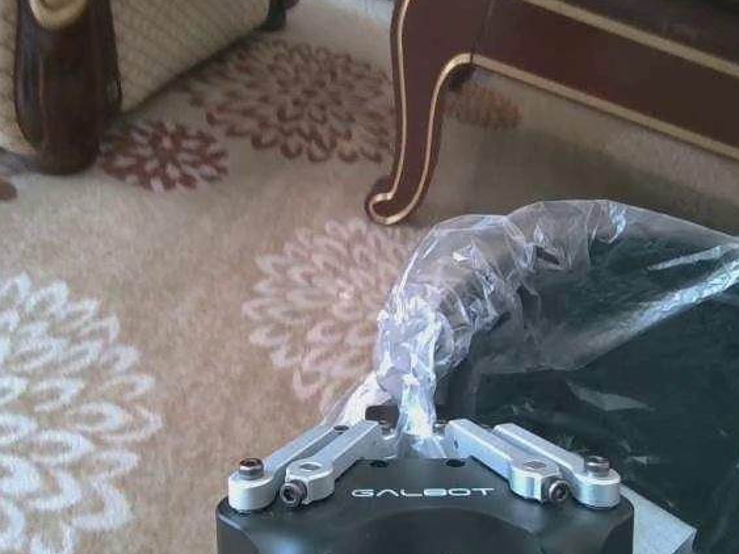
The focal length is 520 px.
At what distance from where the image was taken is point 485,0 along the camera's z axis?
2.181 ft

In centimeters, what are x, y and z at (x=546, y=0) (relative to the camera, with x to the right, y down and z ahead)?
(22.0, -34.2, 64.5)

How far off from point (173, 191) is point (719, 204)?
1330mm

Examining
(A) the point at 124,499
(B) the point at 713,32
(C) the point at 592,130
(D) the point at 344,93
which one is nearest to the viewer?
(A) the point at 124,499

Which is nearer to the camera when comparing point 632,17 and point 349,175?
point 632,17

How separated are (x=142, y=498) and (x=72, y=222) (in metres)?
0.436

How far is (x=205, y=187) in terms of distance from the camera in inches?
34.76

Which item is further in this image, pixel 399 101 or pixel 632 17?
pixel 399 101

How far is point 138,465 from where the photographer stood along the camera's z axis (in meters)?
0.527

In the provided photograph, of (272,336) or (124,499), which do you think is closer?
(124,499)

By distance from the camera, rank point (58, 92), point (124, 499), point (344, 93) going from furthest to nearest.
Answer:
1. point (344, 93)
2. point (58, 92)
3. point (124, 499)

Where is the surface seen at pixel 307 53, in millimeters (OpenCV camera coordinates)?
(-163, -589, 1385)

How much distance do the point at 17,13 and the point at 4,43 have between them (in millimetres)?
40

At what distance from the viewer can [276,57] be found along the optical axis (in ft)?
4.320

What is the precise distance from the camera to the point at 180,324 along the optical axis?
667 mm

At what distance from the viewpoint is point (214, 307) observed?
0.700 m

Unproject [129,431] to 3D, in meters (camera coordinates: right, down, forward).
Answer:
(-0.258, 0.166, 0.550)

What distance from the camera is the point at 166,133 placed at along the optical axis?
3.176 ft

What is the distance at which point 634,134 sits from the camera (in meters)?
1.544

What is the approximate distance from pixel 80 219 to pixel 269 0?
84.5cm

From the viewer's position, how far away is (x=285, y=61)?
4.301 feet

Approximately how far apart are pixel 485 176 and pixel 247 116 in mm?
520

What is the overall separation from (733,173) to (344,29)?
4.036 feet
